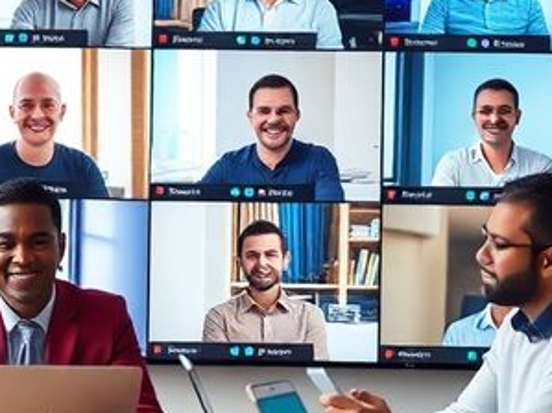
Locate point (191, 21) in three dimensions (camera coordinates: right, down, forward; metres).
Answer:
(-0.24, -0.52, 4.98)

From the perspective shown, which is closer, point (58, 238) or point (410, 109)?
point (58, 238)

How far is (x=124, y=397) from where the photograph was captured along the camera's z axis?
10.0 ft

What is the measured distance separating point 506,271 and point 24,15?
6.16 feet

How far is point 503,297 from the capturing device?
366cm

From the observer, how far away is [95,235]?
4.98 m

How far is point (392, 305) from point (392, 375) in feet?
0.78

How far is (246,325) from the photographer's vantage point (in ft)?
16.4

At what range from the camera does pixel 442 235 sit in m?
5.06

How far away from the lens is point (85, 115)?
497cm

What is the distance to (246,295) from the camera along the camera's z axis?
5.01m

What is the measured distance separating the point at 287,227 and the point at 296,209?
0.20ft

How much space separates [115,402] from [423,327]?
211 centimetres

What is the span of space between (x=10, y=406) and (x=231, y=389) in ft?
7.06

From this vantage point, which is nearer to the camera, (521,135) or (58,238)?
(58,238)

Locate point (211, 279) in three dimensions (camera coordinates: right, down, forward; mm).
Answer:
(-183, 207, 5003)

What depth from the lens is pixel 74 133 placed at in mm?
4979

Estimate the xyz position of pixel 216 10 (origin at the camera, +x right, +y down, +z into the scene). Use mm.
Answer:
(-167, -556, 4990)

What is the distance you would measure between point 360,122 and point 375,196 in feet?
0.70

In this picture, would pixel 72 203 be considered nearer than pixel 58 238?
No

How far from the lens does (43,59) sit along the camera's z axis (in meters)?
4.95
